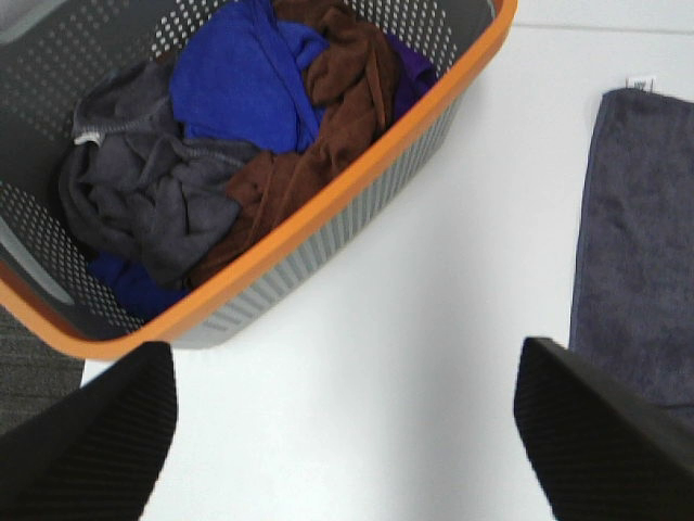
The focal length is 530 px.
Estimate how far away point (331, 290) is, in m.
0.489
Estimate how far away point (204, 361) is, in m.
0.475
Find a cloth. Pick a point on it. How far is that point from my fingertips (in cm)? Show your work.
Where the fingertips would meet: at (344, 377), depth ≈ 12.1 cm
Cloth: at (236, 84), depth ≈ 47.1 cm
Forward = object depth - fingertip depth = 47.1 - 12.1 = 35.0 cm
Right of the fingertips ≈ -9.5 cm
Down from the fingertips ≈ -16.6 cm
Straight-line distance = √(forward² + right² + down²) = √(35.0² + (-9.5)² + (-16.6)²) = 39.9 cm
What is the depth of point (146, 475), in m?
0.105
